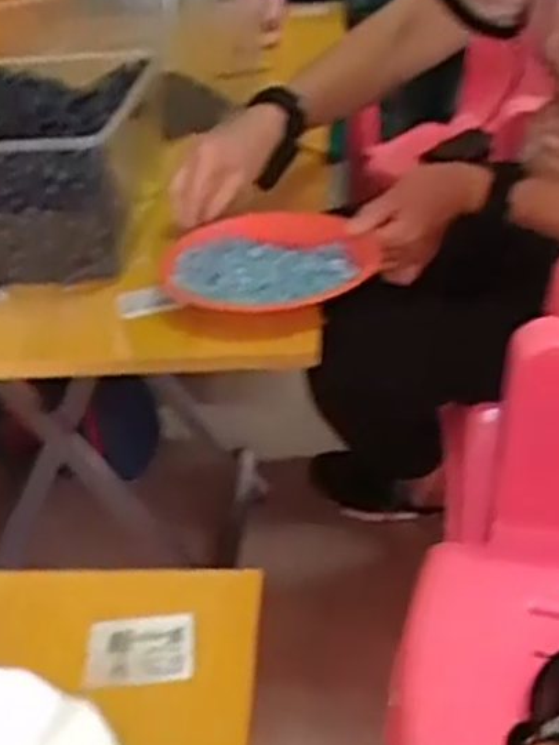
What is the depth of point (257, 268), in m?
0.88
